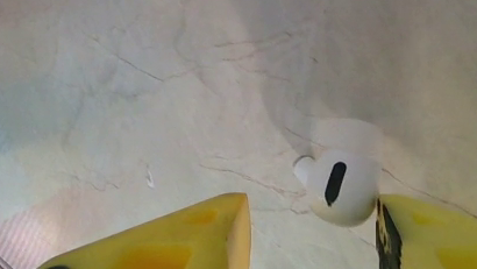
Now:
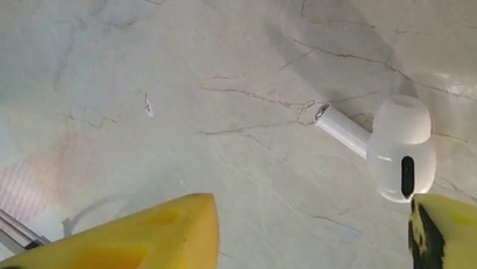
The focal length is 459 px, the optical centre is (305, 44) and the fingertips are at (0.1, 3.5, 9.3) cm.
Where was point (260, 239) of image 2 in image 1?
out of view
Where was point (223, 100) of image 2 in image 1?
[221, 180]
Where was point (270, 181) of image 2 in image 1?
[264, 266]
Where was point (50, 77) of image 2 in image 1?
[59, 137]
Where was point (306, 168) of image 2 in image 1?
[299, 257]
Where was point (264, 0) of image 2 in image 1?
[260, 89]
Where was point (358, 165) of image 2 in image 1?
[350, 261]
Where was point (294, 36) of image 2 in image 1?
[288, 126]
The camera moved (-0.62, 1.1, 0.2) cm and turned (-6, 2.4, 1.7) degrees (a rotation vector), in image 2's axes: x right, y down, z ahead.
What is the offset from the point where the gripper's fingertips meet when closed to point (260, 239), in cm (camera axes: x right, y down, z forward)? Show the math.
In image 1: out of view, so can't triangulate
Estimated depth ≈ 17.2 cm
Right of the camera = (x - centre x) · depth / focal length = (260 - 305) · 17.2 / 459 = -1.7 cm
Down from the camera = (y - centre y) · depth / focal length = (239 - 44) · 17.2 / 459 = 7.3 cm
From the fingertips = (right, down, depth) - fingertips = (-1.7, 7.3, 17.2) - (0.1, 3.5, 9.3) = (-1.8, 3.8, 7.9) cm
Is that point where the fingertips would close? no
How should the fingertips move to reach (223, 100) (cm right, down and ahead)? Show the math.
In image 1: (221, 180)
Lens distortion: small
Corrected for the turn = (221, 180) rotated by (6, -2.4, -1.7) degrees = (207, 133)
Shift in y = 133 - 100 = 33 px
Pixels from centre = 133 - 44 = 89 px
Depth = (focal length · move down - pixels from centre · move ahead) / shift = (459 · 1.1 - 89 · 0.2) / 33 = (504.9 - 17.8) / 33 = 487.1 / 33 = 14.8 cm
Right of the camera = (x - centre x) · depth / focal length = (223 - 305) · 14.8 / 459 = -2.6 cm
Down from the camera = (y - centre y) · depth / focal length = (100 - 44) · 14.8 / 459 = 1.8 cm
From the fingertips = (right, down, depth) - fingertips = (-2.6, 1.8, 14.8) - (0.1, 3.5, 9.3) = (-2.7, -1.7, 5.5) cm
Is that point where the fingertips would close? no
